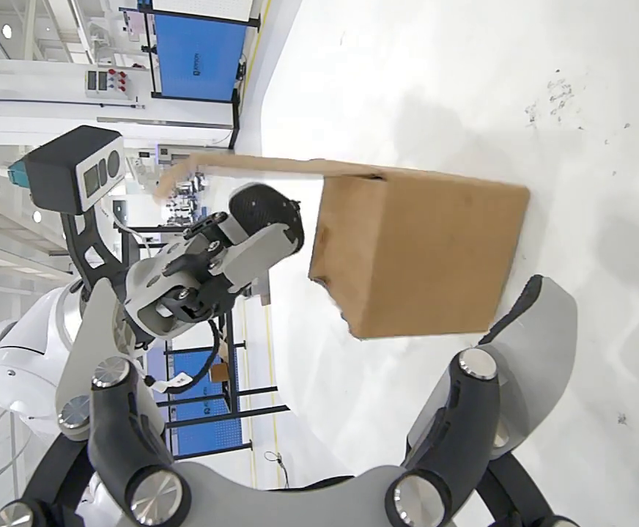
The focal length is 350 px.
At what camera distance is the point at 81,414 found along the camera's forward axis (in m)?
0.080

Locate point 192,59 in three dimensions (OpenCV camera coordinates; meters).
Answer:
(-1.202, -1.876, 3.134)

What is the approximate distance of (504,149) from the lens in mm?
190

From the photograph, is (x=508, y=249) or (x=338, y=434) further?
(x=338, y=434)

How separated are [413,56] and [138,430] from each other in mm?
284

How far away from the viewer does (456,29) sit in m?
0.216

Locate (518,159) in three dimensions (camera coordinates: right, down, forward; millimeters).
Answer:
(101, -54, 182)

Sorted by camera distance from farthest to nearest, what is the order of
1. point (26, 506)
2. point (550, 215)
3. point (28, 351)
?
point (28, 351)
point (550, 215)
point (26, 506)

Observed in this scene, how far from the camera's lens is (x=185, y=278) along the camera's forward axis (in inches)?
8.48

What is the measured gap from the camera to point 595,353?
0.151 meters

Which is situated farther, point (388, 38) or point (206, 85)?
point (206, 85)

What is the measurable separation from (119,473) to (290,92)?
572mm

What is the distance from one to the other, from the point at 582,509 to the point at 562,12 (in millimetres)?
225

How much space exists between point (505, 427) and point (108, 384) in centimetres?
9.3

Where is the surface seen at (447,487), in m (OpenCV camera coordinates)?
(0.022, 0.040, 0.063)

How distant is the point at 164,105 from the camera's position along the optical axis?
352.0 cm

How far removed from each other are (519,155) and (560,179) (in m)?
0.028

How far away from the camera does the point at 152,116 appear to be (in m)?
3.498

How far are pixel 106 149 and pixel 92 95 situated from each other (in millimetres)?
3846

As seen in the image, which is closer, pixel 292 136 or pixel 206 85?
pixel 292 136

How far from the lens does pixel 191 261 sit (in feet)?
0.739

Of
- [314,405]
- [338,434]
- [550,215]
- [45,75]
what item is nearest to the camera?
[550,215]

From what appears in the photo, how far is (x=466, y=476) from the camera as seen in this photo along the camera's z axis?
0.216 feet
